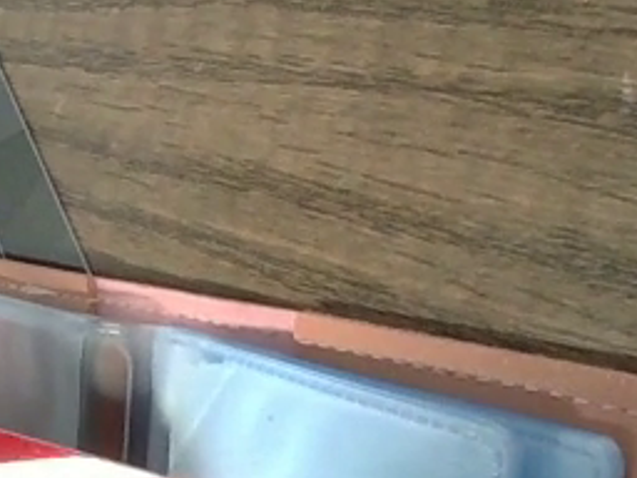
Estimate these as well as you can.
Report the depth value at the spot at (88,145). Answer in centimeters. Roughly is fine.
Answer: Approximately 16 cm.
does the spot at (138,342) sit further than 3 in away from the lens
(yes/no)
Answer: Yes.
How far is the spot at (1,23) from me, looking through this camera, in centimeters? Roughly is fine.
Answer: Looks like 18 cm.
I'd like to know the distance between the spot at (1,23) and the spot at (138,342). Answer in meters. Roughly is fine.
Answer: Around 0.07 m, point to point.
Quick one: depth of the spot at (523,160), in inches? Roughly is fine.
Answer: The camera is 4 in from the spot at (523,160).
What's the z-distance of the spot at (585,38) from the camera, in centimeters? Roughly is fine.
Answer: I'd estimate 10 cm.
